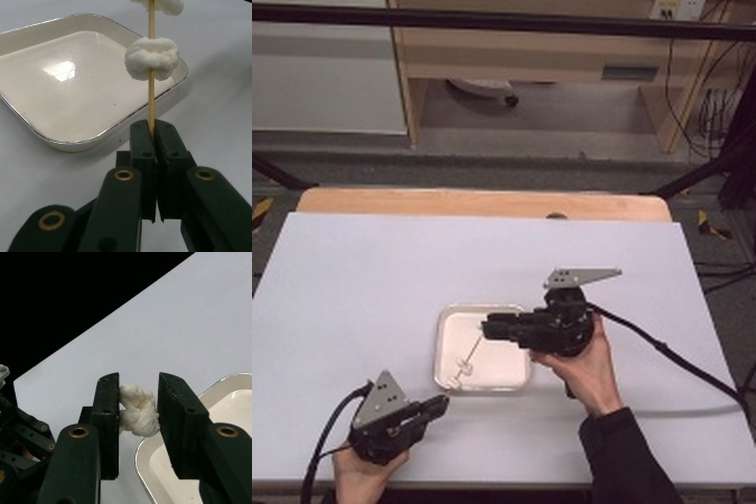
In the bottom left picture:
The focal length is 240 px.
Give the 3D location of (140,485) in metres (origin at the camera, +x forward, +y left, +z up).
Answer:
(0.233, -0.014, -0.103)

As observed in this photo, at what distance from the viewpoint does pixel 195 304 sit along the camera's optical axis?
403 millimetres

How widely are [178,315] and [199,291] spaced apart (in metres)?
0.066

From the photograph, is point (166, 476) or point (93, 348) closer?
point (166, 476)

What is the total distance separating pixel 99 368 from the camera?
1.319 ft

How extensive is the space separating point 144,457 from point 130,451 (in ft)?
0.091

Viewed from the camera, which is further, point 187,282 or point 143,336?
point 187,282

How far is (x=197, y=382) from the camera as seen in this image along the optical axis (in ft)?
0.946

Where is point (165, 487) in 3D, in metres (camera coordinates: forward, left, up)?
(0.219, -0.035, -0.099)

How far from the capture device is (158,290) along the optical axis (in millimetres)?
502

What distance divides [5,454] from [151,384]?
0.617 feet

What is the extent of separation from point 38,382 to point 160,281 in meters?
0.334

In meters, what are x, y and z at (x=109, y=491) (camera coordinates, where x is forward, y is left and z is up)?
(0.243, 0.017, -0.113)

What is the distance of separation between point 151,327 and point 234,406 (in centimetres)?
21.6

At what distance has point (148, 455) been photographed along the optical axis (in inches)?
9.61

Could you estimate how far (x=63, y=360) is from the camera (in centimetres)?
48.2

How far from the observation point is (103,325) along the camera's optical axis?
0.507 m

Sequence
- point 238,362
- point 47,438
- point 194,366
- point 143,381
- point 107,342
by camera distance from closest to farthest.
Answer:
point 47,438 < point 238,362 < point 194,366 < point 143,381 < point 107,342

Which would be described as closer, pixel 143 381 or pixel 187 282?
pixel 143 381

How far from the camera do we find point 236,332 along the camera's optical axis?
1.041ft

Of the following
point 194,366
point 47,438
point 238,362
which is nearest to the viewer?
point 47,438

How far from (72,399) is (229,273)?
341mm

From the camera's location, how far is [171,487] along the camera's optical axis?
217 mm
